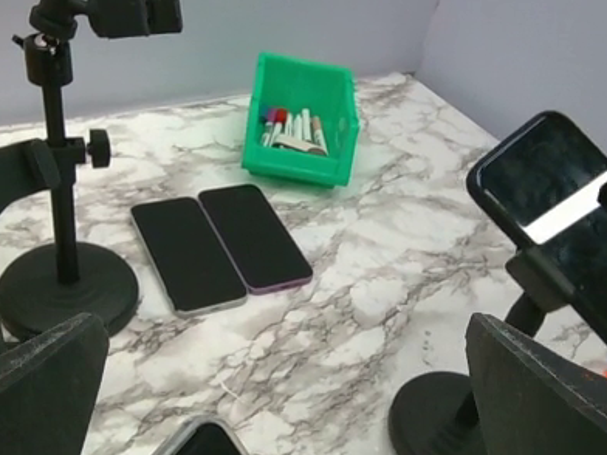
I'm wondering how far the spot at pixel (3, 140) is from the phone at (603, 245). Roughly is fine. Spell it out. five hundred ninety-eight millimetres
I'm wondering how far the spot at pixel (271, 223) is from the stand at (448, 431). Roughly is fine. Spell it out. two hundred seventy-four millimetres
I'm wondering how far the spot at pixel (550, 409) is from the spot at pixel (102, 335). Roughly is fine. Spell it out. one hundred six millimetres
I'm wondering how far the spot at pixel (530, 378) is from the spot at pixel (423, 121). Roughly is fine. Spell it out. eight hundred seventeen millimetres
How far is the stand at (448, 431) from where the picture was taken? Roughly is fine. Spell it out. four hundred fifty-five millimetres
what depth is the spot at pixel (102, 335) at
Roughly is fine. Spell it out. one hundred fifty-two millimetres
